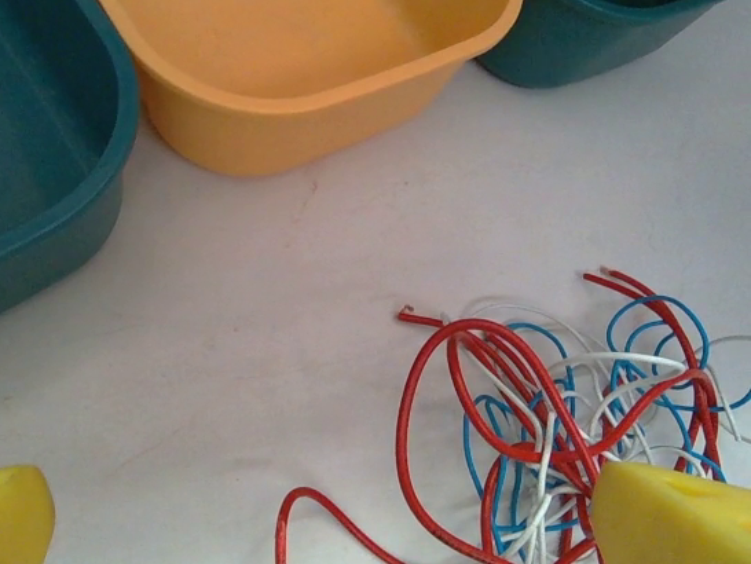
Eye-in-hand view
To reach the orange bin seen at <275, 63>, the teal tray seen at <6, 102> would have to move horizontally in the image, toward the right.
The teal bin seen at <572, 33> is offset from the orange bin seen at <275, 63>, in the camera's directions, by 13.0 centimeters right, 0.7 centimeters up and 1.5 centimeters back.
